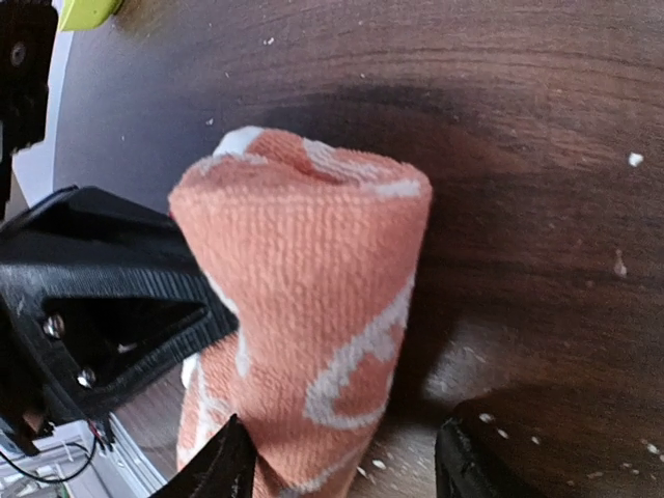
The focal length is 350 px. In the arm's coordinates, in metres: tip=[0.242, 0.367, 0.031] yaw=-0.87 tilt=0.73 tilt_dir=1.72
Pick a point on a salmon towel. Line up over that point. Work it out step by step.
Salmon towel: at (303, 228)
Where the gripper would land: (342, 435)
Offset right in the image ≈ 0.015 m (measured parallel to the ground, though from here the point appears left of the landing spot)
Offset up in the image ≈ 0.059 m
Image right, in the arm's axes = (cos(yaw), sin(yaw)) = (cos(-0.87), sin(-0.87)) = (0.645, -0.764)
Image up, in the arm's axes = (-sin(yaw), cos(yaw)) = (0.764, 0.645)
Move = offset right × image right + offset up × image up = 0.015 × (0.645, -0.764) + 0.059 × (0.764, 0.645) = (0.055, 0.027) m
New position = tip + move = (0.242, 0.367) + (0.055, 0.027) = (0.297, 0.394) m
Length of the move = √(0.055² + 0.027²) = 0.061 m
Lined up before the move (within 0.02 m)? 0.061 ≥ 0.02, so no
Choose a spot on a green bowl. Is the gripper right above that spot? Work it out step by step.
Green bowl: at (81, 15)
Where the gripper would land: (342, 435)
Offset right in the image ≈ -0.258 m
Offset up in the image ≈ 0.259 m
Image right, in the arm's axes = (cos(yaw), sin(yaw)) = (cos(-0.87), sin(-0.87)) = (0.645, -0.764)
Image up, in the arm's axes = (-sin(yaw), cos(yaw)) = (0.764, 0.645)
Move = offset right × image right + offset up × image up = -0.258 × (0.645, -0.764) + 0.259 × (0.764, 0.645) = (0.031, 0.364) m
New position = tip + move = (0.242, 0.367) + (0.031, 0.364) = (0.273, 0.731) m
Length of the move = √(0.031² + 0.364²) = 0.365 m
Lined up (within 0.02 m)? 0.365 ≥ 0.02, so no
